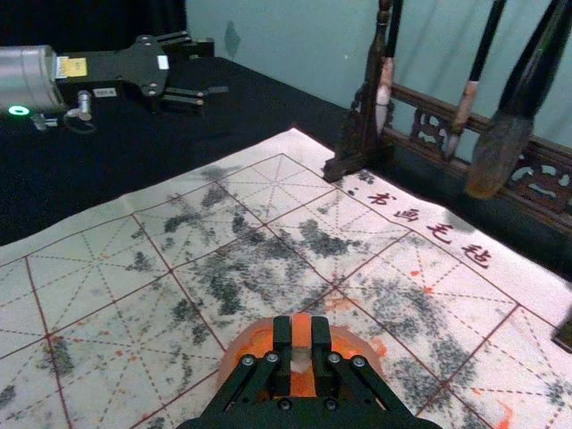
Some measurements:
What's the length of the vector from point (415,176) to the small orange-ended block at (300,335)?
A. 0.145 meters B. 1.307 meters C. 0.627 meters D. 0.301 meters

D

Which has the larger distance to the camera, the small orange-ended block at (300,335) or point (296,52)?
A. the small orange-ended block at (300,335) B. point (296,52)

B

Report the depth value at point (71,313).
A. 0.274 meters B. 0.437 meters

A

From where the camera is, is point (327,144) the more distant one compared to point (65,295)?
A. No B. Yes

B

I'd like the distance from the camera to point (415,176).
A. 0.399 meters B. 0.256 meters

A

